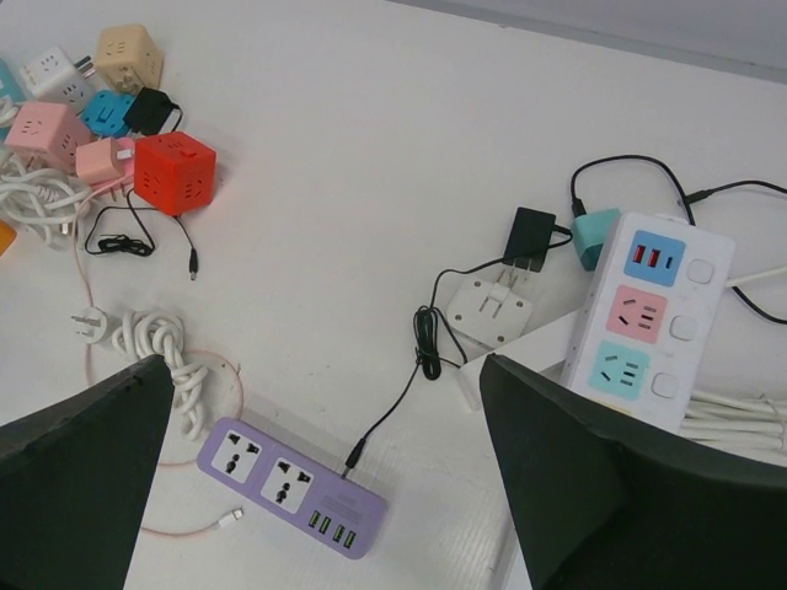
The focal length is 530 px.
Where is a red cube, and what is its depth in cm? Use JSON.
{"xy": [174, 178], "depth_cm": 50.1}
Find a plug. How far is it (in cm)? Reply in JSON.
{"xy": [95, 322], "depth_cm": 48.7}
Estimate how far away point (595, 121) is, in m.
0.52
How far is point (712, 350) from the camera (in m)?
0.43
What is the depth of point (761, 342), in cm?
42.3
